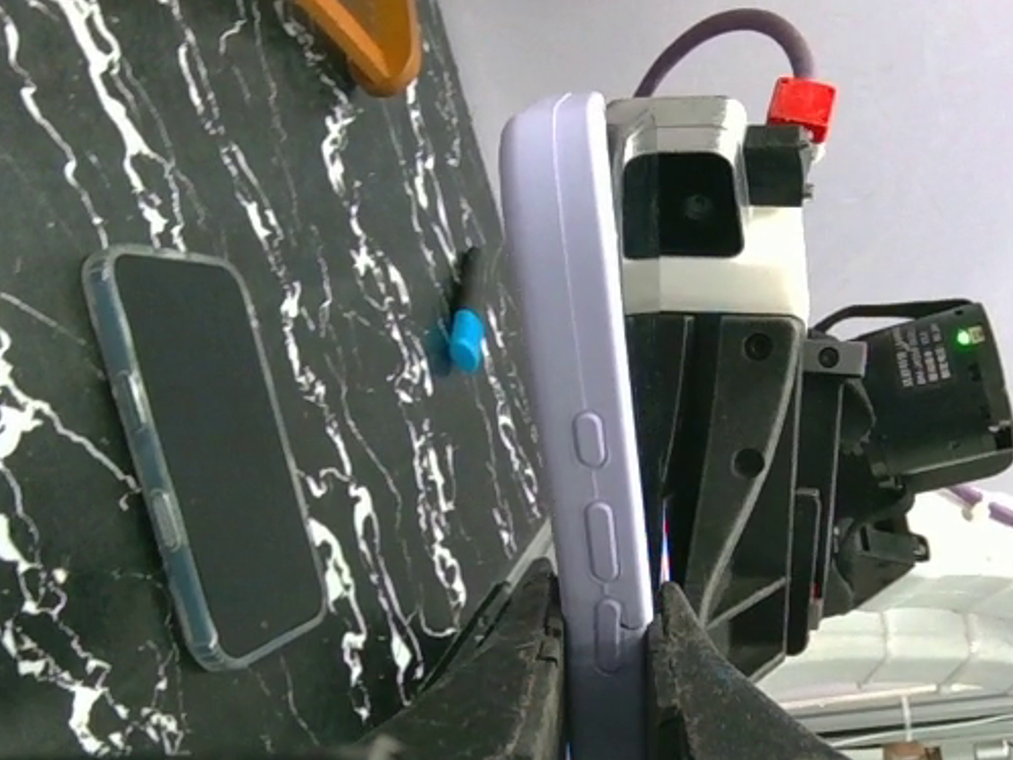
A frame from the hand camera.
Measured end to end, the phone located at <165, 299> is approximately 15 centimetres.
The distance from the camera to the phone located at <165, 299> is 31 centimetres.
